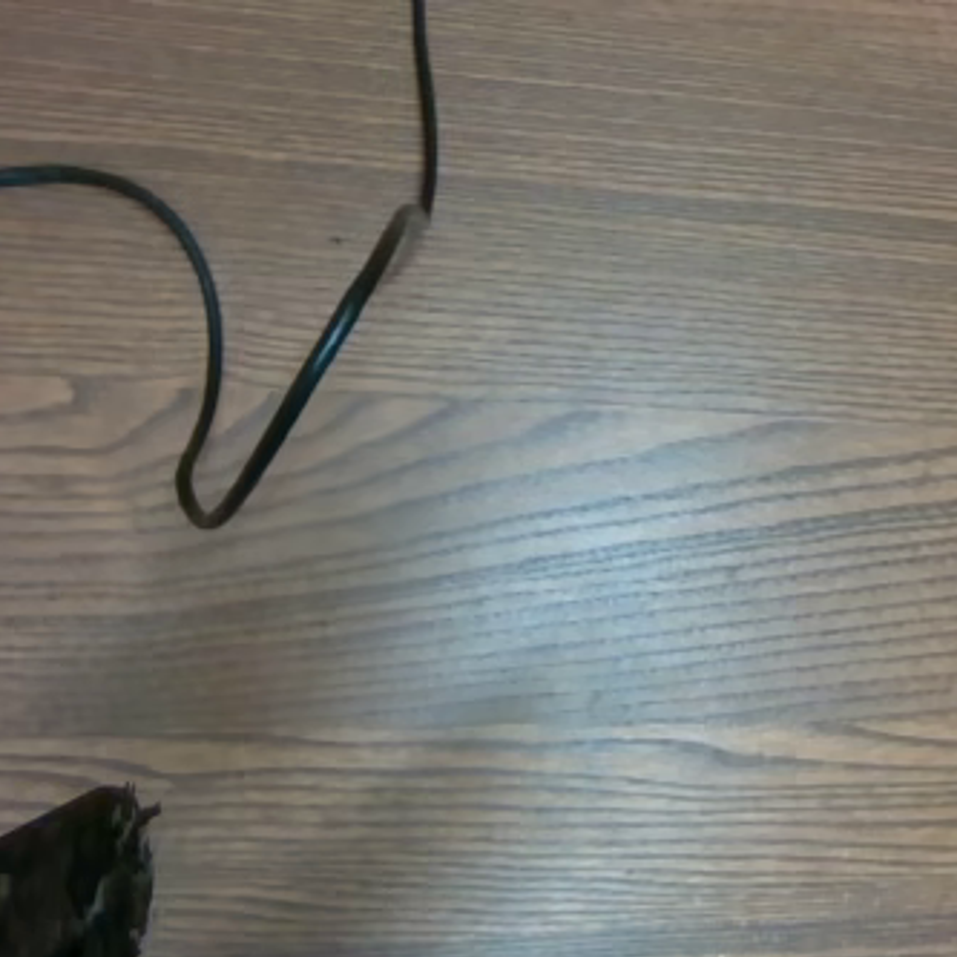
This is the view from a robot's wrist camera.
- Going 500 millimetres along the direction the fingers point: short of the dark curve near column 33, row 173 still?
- no
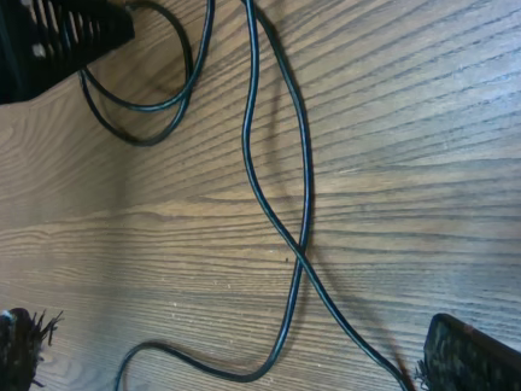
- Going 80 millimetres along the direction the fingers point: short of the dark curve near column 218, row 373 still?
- yes
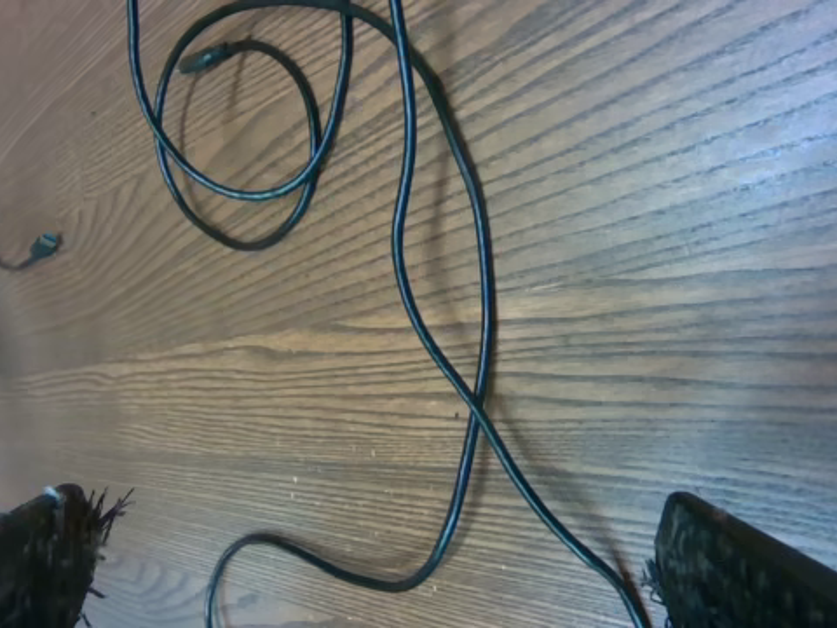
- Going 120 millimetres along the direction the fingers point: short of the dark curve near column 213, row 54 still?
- yes
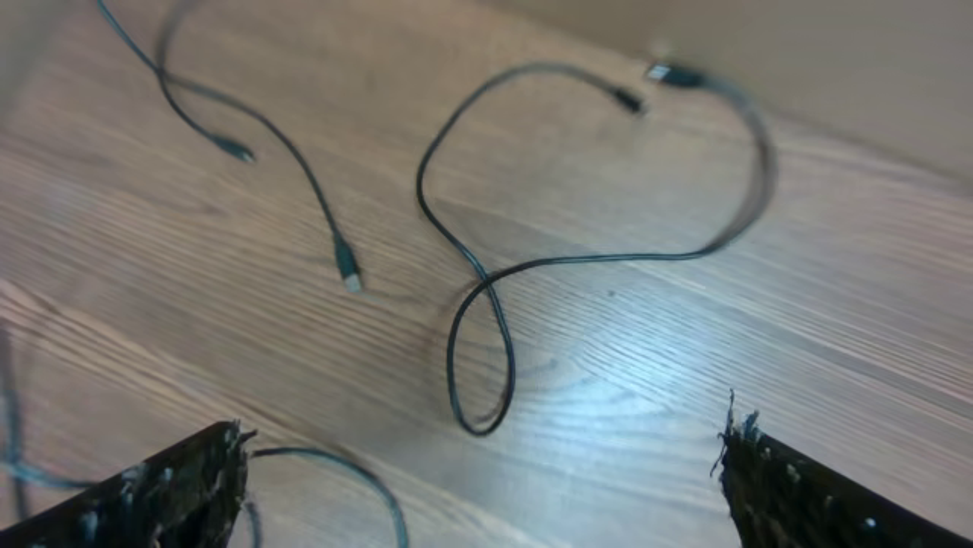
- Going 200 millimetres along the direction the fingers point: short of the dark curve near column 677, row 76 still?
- yes
